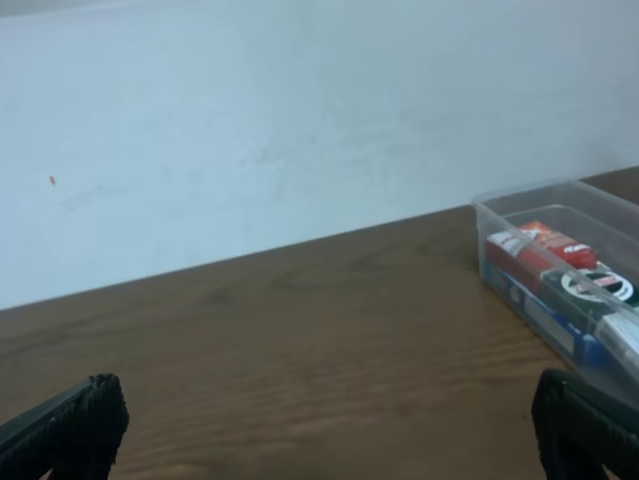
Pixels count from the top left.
How far away from the viewer does the point at (221, 247) sit? Measure in centimetres.
=> 64.2
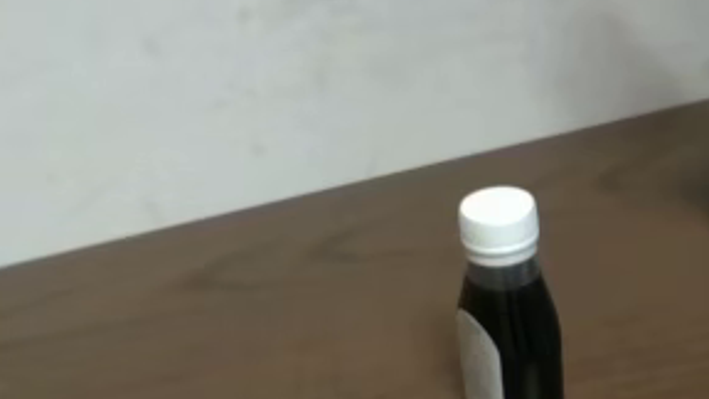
How far away from the viewer does the point at (683, 264) sit? Measure in centimetres.
=> 44.8
